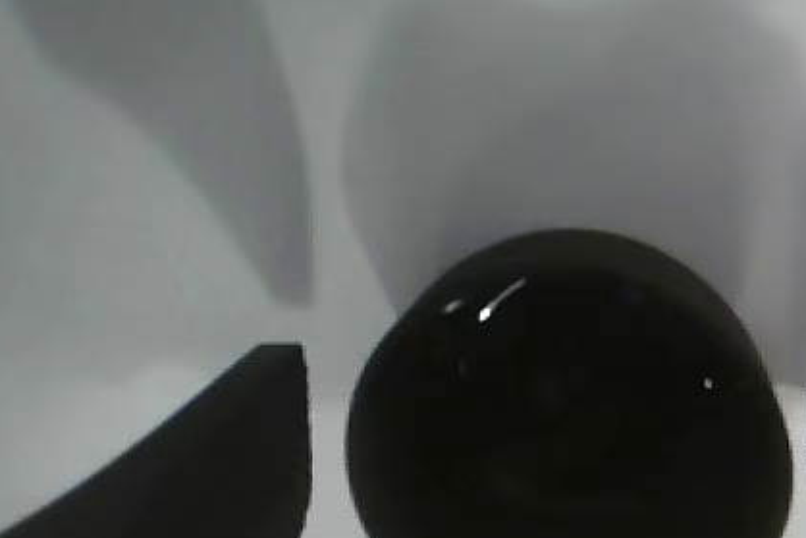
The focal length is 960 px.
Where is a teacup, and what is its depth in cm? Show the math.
Pixel: (565, 461)
Edge pixels: (348, 436), (787, 436)
Apparent size = 787 − 348 = 439 px
True size ≈ 5.0 cm
Depth = focal length × true size ÷ apparent size = 960 × 5.0 ÷ 439 = 10.9 cm
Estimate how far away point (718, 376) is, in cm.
10.7
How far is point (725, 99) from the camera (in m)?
0.120
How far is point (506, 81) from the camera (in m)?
0.124
